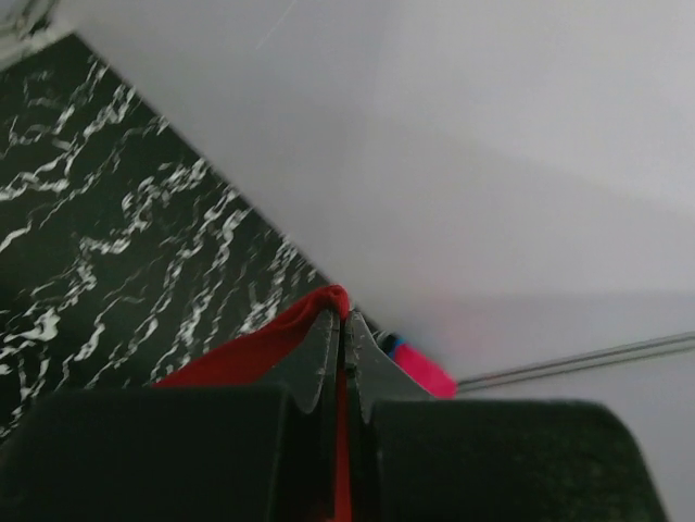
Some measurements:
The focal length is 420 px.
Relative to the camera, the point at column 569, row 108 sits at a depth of 23.9 inches.
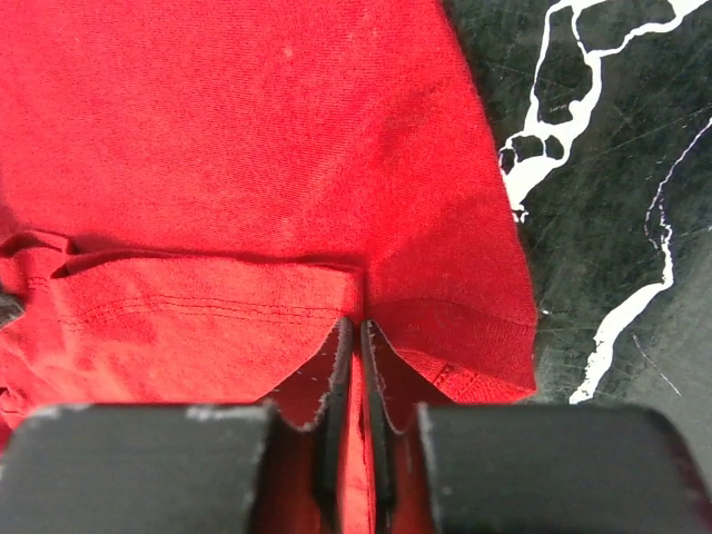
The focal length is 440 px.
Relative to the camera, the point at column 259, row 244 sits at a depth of 6.1 inches.
